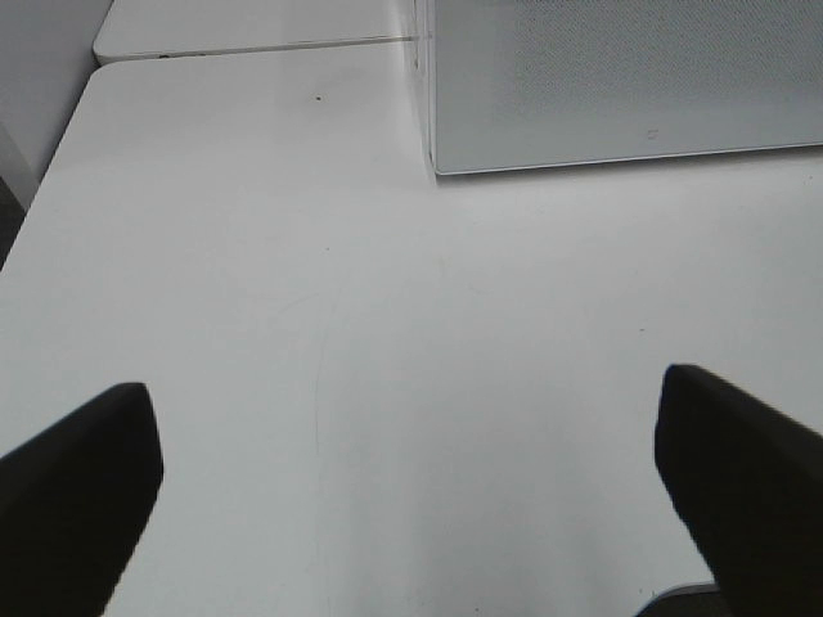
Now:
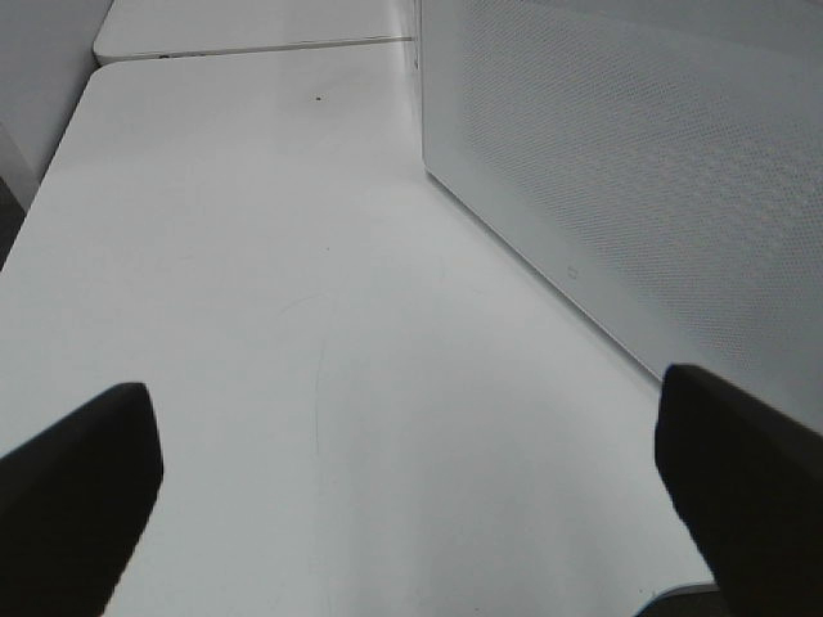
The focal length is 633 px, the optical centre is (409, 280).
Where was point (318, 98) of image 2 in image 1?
[317, 98]
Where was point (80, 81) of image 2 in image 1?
[80, 81]
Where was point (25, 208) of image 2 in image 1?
[25, 208]
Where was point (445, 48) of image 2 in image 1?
[445, 48]
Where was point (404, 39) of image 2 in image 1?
[404, 39]
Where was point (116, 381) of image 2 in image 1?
[116, 381]
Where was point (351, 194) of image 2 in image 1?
[351, 194]
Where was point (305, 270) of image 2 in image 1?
[305, 270]
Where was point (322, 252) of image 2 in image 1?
[322, 252]
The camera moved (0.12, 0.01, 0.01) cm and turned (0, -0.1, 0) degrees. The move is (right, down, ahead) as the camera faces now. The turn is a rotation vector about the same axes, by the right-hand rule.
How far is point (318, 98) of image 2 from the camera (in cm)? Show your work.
Match in image 1: (317, 98)
Lens distortion: small
With the camera's turn undone = (317, 98) rotated by (0, 0.1, 0) degrees = (318, 98)
Disparity in x = 318 - 318 = 0 px, too small to triangulate
Depth by eye: about 63.6 cm
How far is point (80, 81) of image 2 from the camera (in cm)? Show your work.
Match in image 1: (80, 81)
Lens distortion: small
With the camera's turn undone = (80, 81) rotated by (0, 0.1, 0) degrees = (81, 81)
Disparity in x = 81 - 80 = 1 px, too small to triangulate
Depth by eye: about 68.1 cm
